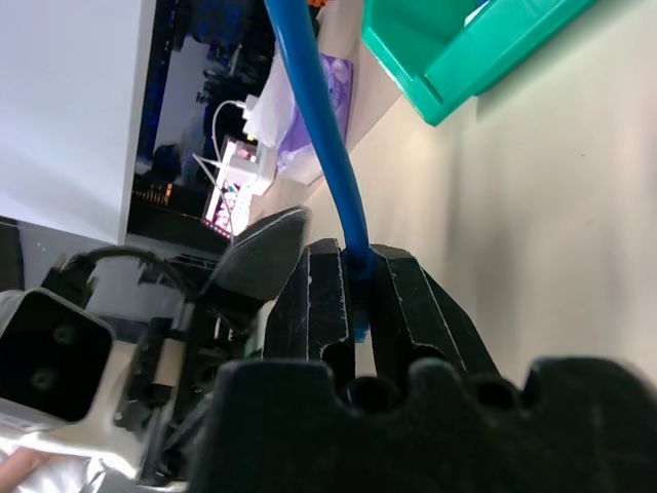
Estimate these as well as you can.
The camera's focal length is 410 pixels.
Compute the depth of the surface at [258, 203] in camera coordinates. [m] Digits only. Answer: 0.692
need distance the surface at [116, 403] to the surface at [417, 385]
[m] Digits only. Answer: 0.148
Find the depth of the surface at [417, 385]. [m] Digits only. Answer: 0.057
the depth at the surface at [316, 140] (m)? Digits only. Answer: 0.079
Work out how far the surface at [102, 374] is from the camera's viewpoint. [m] Digits only. Answer: 0.164
How far back from the lens is the surface at [440, 180] (m)? Digits only. Answer: 0.232
